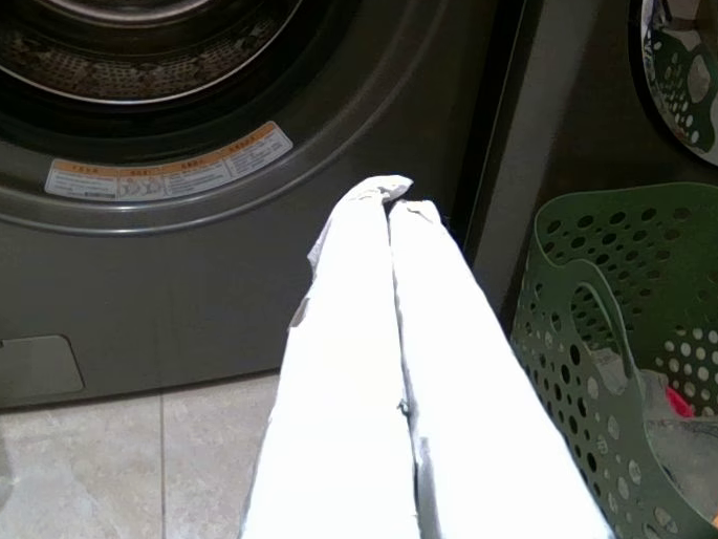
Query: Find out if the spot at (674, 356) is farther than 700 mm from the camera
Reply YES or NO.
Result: YES
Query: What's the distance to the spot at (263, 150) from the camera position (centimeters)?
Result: Roughly 67.5 cm from the viewpoint.
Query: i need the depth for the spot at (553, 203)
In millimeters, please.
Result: Approximately 715 mm.
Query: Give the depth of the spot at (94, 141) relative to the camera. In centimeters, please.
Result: Its depth is about 61.9 cm.
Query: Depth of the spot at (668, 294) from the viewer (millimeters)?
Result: The camera is 843 mm from the spot at (668, 294).
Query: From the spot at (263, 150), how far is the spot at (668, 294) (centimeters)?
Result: Somewhere around 52.0 cm.
